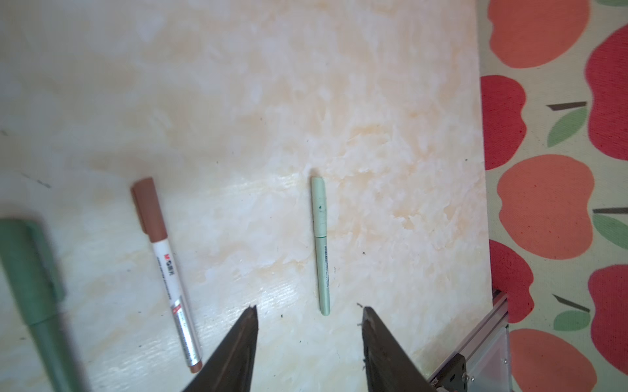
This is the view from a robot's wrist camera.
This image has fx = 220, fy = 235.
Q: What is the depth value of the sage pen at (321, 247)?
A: 23.2 cm
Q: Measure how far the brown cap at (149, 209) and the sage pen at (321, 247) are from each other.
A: 15.3 cm
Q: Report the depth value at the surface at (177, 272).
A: 17.0 cm
